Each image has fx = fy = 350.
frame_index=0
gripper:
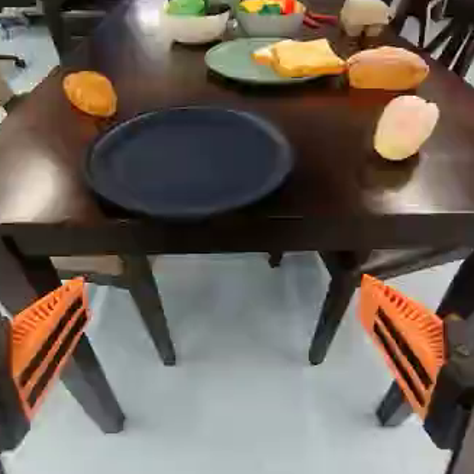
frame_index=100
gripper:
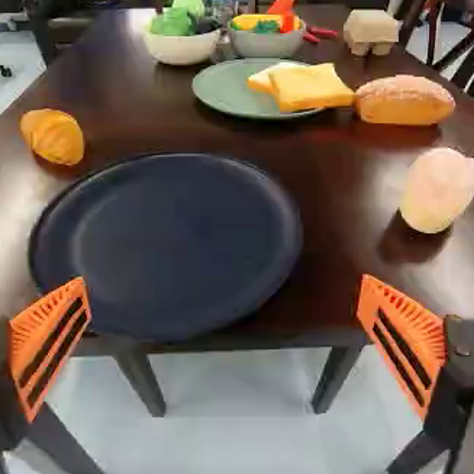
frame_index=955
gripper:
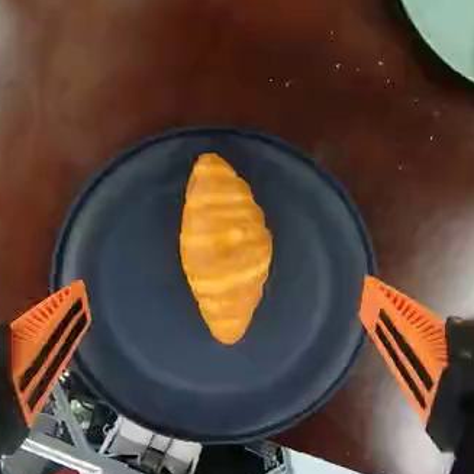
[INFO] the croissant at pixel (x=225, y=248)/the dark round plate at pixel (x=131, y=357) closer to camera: croissant
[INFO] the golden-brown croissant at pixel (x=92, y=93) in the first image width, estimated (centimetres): 8.1
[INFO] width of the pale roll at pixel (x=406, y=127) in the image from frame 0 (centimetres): 6.1
